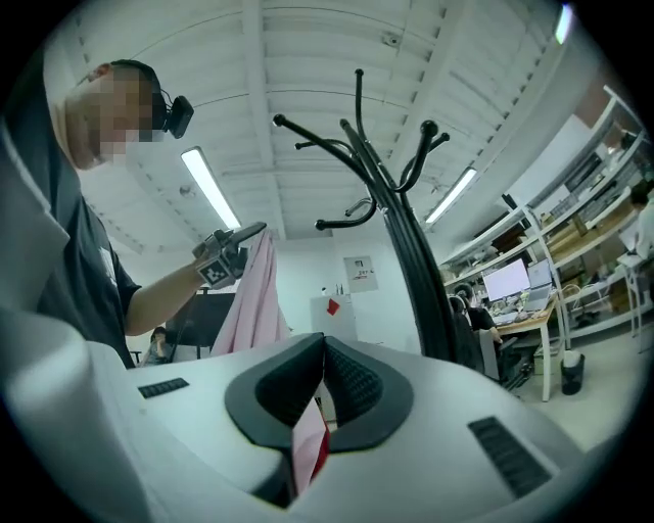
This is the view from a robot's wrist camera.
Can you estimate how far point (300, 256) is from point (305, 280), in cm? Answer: 42.0 centimetres
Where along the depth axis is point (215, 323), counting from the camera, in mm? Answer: 1641 millimetres
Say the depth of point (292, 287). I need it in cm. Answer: 234.4 centimetres
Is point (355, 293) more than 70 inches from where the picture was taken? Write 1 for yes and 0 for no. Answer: 1
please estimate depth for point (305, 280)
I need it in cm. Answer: 241.3 centimetres
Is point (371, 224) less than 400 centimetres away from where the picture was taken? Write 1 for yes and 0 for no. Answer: 1
